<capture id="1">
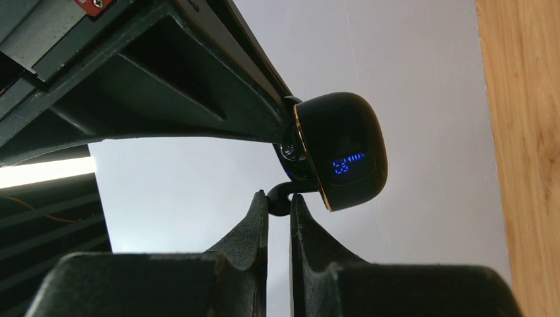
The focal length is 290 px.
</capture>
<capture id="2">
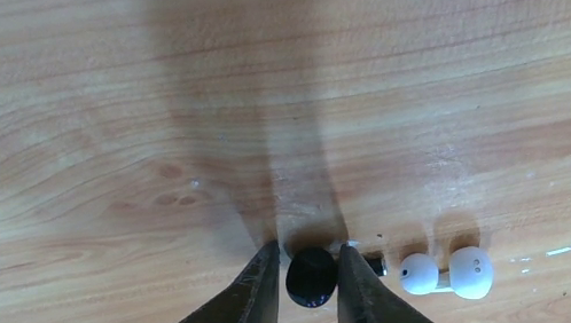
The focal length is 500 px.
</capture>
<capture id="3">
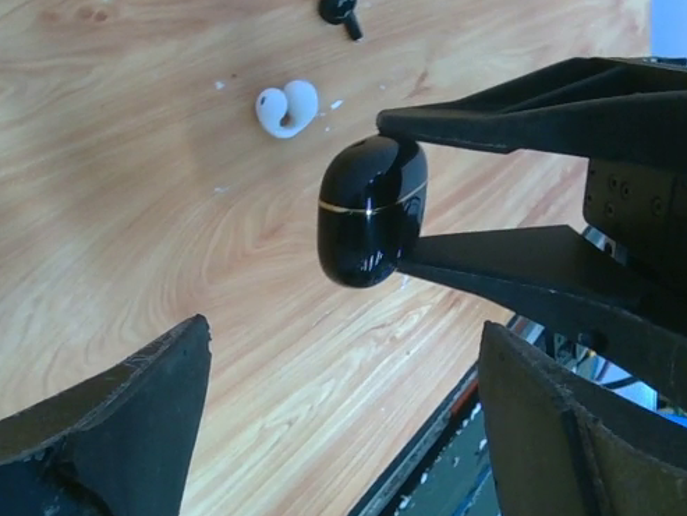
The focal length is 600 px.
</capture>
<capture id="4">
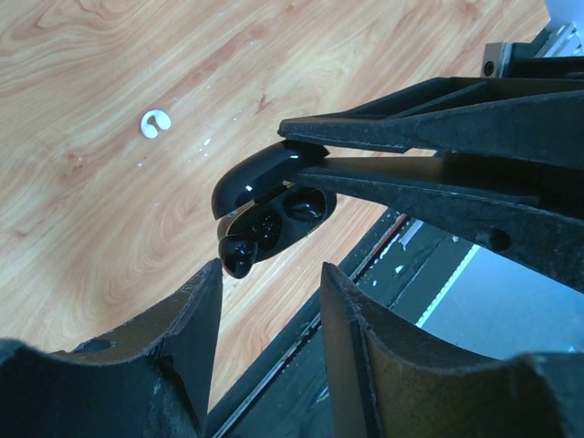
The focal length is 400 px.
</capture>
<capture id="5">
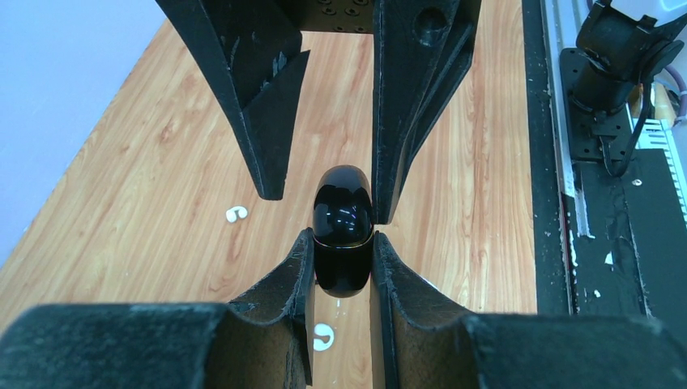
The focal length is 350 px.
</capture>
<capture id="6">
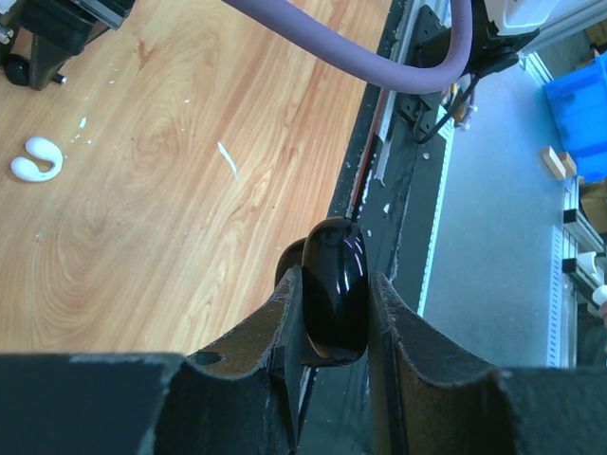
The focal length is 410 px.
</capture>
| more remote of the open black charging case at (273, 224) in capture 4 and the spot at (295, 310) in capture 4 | the spot at (295, 310) in capture 4 |
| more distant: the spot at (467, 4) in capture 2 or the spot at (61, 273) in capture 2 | the spot at (61, 273) in capture 2 |
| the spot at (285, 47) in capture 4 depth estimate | 43.1 centimeters |
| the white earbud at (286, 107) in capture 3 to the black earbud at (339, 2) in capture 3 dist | 5.9 centimeters |
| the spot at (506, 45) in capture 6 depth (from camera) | 43.8 centimeters |
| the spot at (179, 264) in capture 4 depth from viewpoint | 39.0 centimeters |
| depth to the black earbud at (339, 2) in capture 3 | 26.6 centimeters |
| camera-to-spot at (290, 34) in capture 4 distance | 43.4 centimeters |
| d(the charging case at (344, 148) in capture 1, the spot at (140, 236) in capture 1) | 75.8 centimeters |
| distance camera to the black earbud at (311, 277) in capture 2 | 14.3 centimeters |
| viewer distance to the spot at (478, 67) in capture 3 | 39.1 centimeters |
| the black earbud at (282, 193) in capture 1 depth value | 13.5 centimeters |
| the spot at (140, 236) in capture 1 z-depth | 72.8 centimeters |
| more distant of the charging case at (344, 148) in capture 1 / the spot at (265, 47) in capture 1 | the spot at (265, 47) in capture 1 |
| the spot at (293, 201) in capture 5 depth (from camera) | 47.6 centimeters |
